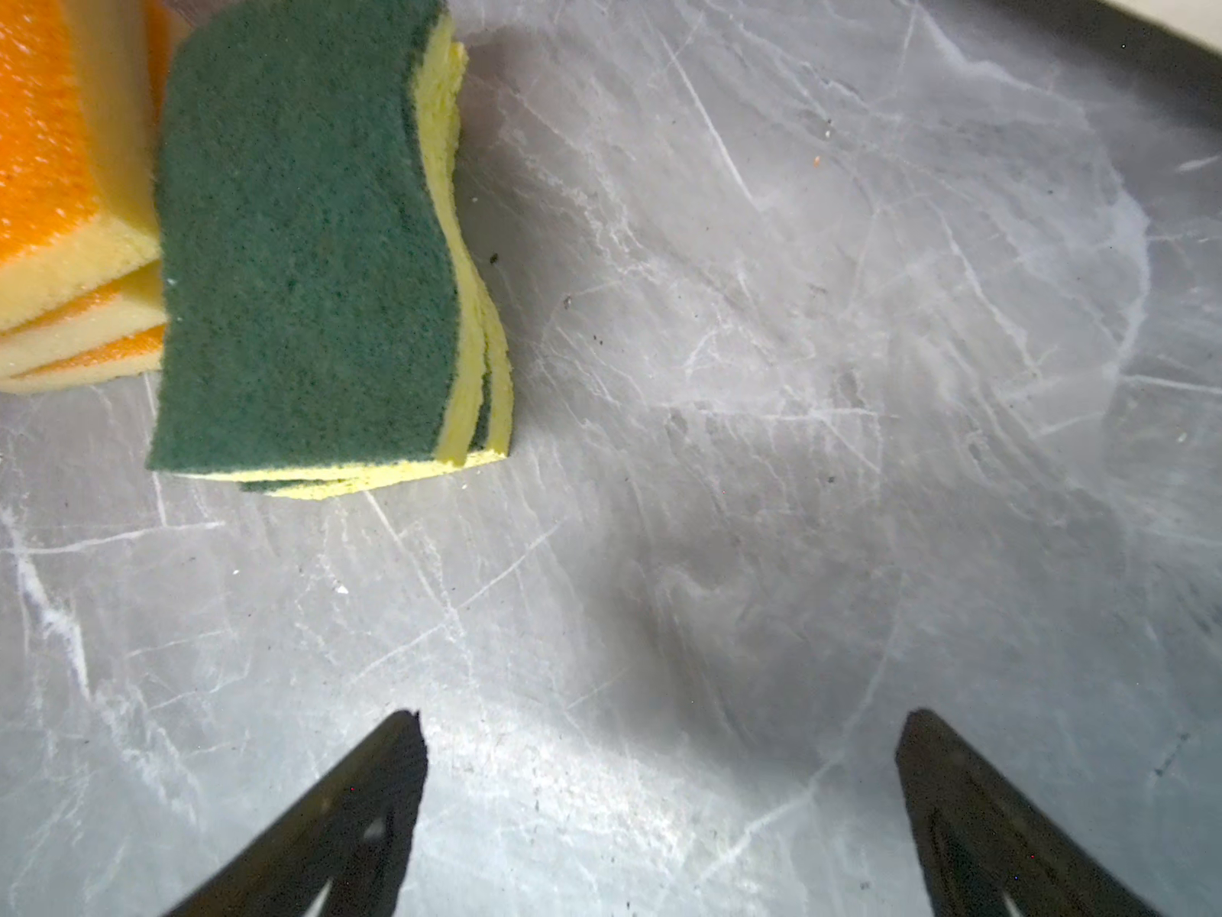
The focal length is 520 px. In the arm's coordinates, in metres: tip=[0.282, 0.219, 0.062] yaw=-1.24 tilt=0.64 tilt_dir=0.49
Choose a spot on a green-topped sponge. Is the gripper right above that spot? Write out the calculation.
Green-topped sponge: at (337, 341)
Going straight down, the gripper lands at: (683, 668)
Offset right in the image ≈ -0.070 m
Offset up in the image ≈ 0.073 m
Image right, in the arm's axes = (cos(yaw), sin(yaw)) = (cos(-1.24), sin(-1.24)) = (0.325, -0.946)
Image up, in the arm's axes = (-sin(yaw), cos(yaw)) = (0.946, 0.325)
Move = offset right × image right + offset up × image up = -0.070 × (0.325, -0.946) + 0.073 × (0.946, 0.325) = (0.046, 0.090) m
Target = tip + move = (0.282, 0.219) + (0.046, 0.090) = (0.328, 0.309) m
Length of the move = √(0.046² + 0.090²) = 0.101 m
Lined up (within 0.02 m)? 0.101 ≥ 0.02, so no
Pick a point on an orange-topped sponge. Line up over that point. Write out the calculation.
Orange-topped sponge: at (67, 243)
Going straight down, the gripper lands at: (683, 668)
Offset right in the image ≈ -0.131 m
Offset up in the image ≈ 0.095 m
Image right, in the arm's axes = (cos(yaw), sin(yaw)) = (cos(-1.24), sin(-1.24)) = (0.325, -0.946)
Image up, in the arm's axes = (-sin(yaw), cos(yaw)) = (0.946, 0.325)
Move = offset right × image right + offset up × image up = -0.131 × (0.325, -0.946) + 0.095 × (0.946, 0.325) = (0.047, 0.155) m
Target = tip + move = (0.282, 0.219) + (0.047, 0.155) = (0.329, 0.374) m
Length of the move = √(0.047² + 0.155²) = 0.162 m
Lined up to begin with (within 0.02 m)? 0.162 ≥ 0.02, so no
